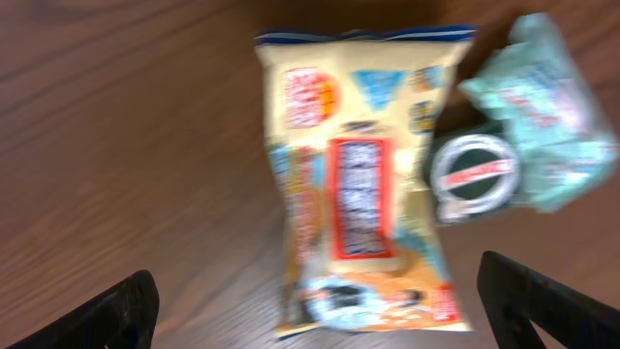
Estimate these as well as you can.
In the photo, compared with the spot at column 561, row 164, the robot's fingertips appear lower.
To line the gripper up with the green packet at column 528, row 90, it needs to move 141 mm to the right.
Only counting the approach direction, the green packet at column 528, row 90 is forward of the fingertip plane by 132 mm.
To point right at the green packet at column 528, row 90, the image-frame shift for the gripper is up.
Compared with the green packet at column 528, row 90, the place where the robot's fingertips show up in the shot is lower.
